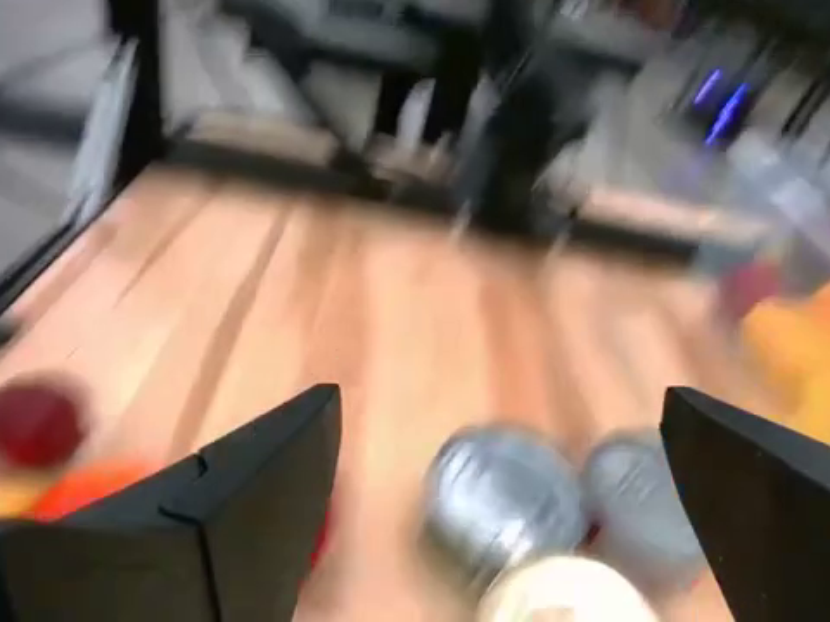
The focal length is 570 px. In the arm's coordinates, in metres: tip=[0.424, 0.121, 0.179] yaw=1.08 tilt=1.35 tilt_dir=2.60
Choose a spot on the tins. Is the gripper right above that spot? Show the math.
Tins: at (491, 493)
Going straight down, the gripper lands: below the picture
Error right in the picture ~ 0.046 m
Error up in the picture ~ 0.114 m
Picture right, in the arm's axes = (cos(yaw), sin(yaw)) = (cos(1.08), sin(1.08)) = (0.471, 0.882)
Picture up, in the arm's axes = (-sin(yaw), cos(yaw)) = (-0.882, 0.471)
Move = error right * picture right + error up * picture up = 0.046 * (0.471, 0.882) + 0.114 * (-0.882, 0.471) = (-0.079, 0.094) m
Target = tip + move = (0.424, 0.121) + (-0.079, 0.094) = (0.345, 0.215) m
Distance to move = sqrt((-0.079)**2 + 0.094**2) = 0.123 m
Lined up (within 0.02 m)? 0.123 >= 0.02, so no
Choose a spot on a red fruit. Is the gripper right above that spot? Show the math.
Red fruit: at (30, 420)
Going straight down, the gripper lands: below the picture
Error right in the picture ~ -0.176 m
Error up in the picture ~ 0.105 m
Picture right, in the arm's axes = (cos(yaw), sin(yaw)) = (cos(1.08), sin(1.08)) = (0.471, 0.882)
Picture up, in the arm's axes = (-sin(yaw), cos(yaw)) = (-0.882, 0.471)
Move = error right * picture right + error up * picture up = -0.176 * (0.471, 0.882) + 0.105 * (-0.882, 0.471) = (-0.176, -0.106) m
Target = tip + move = (0.424, 0.121) + (-0.176, -0.106) = (0.248, 0.015) m
Distance to move = sqrt((-0.176)**2 + (-0.106)**2) = 0.205 m
Lined up (within 0.02 m)? 0.205 >= 0.02, so no
